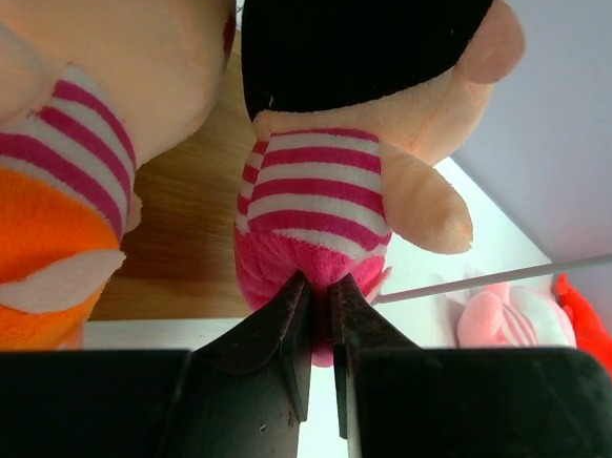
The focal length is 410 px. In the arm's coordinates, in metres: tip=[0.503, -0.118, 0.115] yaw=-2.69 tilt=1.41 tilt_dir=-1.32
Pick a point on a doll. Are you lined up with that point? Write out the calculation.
Doll: at (113, 58)
Going straight down, the gripper lands at: (323, 276)
Offset right in the picture ≈ -0.083 m
Offset up in the picture ≈ 0.039 m
Picture right, in the arm's axes = (cos(yaw), sin(yaw)) = (cos(-2.69), sin(-2.69)) = (-0.900, -0.436)
Picture up, in the arm's axes = (-sin(yaw), cos(yaw)) = (0.436, -0.900)
Move = offset right · picture right + offset up · picture up = -0.083 · (-0.900, -0.436) + 0.039 · (0.436, -0.900) = (0.092, 0.001) m
New position = tip + move = (0.503, -0.118) + (0.092, 0.001) = (0.595, -0.117) m
Distance to move = √(0.092² + 0.001²) = 0.092 m
Lined up (within 0.02 m)? 0.092 ≥ 0.02, so no
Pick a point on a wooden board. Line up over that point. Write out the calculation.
Wooden board: at (176, 275)
Going straight down, the gripper lands at: (323, 276)
Offset right in the picture ≈ -0.010 m
Offset up in the picture ≈ 0.018 m
Picture right, in the arm's axes = (cos(yaw), sin(yaw)) = (cos(-2.69), sin(-2.69)) = (-0.900, -0.436)
Picture up, in the arm's axes = (-sin(yaw), cos(yaw)) = (0.436, -0.900)
Move = offset right · picture right + offset up · picture up = -0.010 · (-0.900, -0.436) + 0.018 · (0.436, -0.900) = (0.017, -0.012) m
New position = tip + move = (0.503, -0.118) + (0.017, -0.012) = (0.520, -0.130) m
Distance to move = √(0.017² + (-0.012)²) = 0.021 m
Lined up before the move (within 0.02 m)? 0.021 ≥ 0.02, so no
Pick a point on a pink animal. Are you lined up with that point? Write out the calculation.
Pink animal: at (503, 315)
Going straight down, the gripper lands at: (323, 276)
Offset right in the picture ≈ 0.317 m
Offset up in the picture ≈ 0.045 m, after correcting for the viewing angle (in raw pixels, the point is below the landing spot)
Picture right, in the arm's axes = (cos(yaw), sin(yaw)) = (cos(-2.69), sin(-2.69)) = (-0.900, -0.436)
Picture up, in the arm's axes = (-sin(yaw), cos(yaw)) = (0.436, -0.900)
Move = offset right · picture right + offset up · picture up = 0.317 · (-0.900, -0.436) + 0.045 · (0.436, -0.900) = (-0.266, -0.179) m
New position = tip + move = (0.503, -0.118) + (-0.266, -0.179) = (0.237, -0.297) m
Distance to move = √((-0.266)² + (-0.179)²) = 0.321 m
Lined up (within 0.02 m)? 0.321 ≥ 0.02, so no
